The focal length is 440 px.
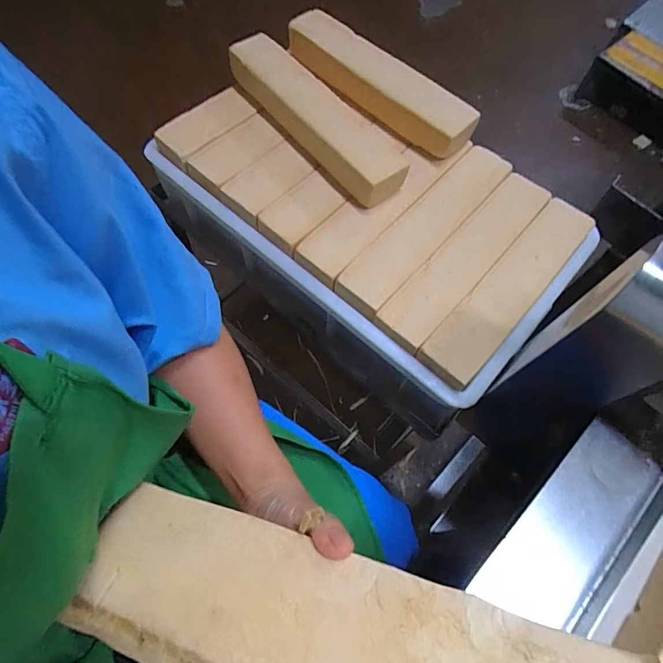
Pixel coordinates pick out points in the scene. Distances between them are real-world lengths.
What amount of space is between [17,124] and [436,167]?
637 mm

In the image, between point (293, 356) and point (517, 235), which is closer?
point (517, 235)

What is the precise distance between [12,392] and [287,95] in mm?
621

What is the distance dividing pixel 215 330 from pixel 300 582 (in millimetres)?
207

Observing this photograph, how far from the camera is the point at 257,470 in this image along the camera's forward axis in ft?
1.157

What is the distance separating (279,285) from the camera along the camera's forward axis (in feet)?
2.351

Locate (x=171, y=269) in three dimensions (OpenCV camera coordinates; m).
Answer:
(-0.119, -0.046, 0.326)

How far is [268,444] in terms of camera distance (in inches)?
14.64

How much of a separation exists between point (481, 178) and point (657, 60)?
2.240 metres

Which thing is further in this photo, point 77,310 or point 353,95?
point 353,95

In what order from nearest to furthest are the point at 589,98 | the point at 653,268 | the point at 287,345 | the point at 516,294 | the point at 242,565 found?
1. the point at 242,565
2. the point at 653,268
3. the point at 516,294
4. the point at 287,345
5. the point at 589,98

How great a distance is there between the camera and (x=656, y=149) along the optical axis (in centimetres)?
207.6

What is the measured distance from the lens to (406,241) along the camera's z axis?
2.133 ft

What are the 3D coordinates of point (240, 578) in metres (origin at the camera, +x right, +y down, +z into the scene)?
(-0.056, 0.153, 0.270)

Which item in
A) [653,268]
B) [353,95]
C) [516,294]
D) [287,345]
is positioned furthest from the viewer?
[287,345]

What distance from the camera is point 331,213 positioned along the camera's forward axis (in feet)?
2.144

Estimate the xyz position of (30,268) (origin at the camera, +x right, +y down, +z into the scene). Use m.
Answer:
(-0.149, -0.031, 0.218)

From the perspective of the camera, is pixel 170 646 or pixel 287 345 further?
pixel 287 345

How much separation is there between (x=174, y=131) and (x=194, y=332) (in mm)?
487

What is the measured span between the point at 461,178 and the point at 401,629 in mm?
648

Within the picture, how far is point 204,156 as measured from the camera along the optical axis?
0.684m

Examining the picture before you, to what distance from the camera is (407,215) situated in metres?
0.673

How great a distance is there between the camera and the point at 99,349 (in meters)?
0.262
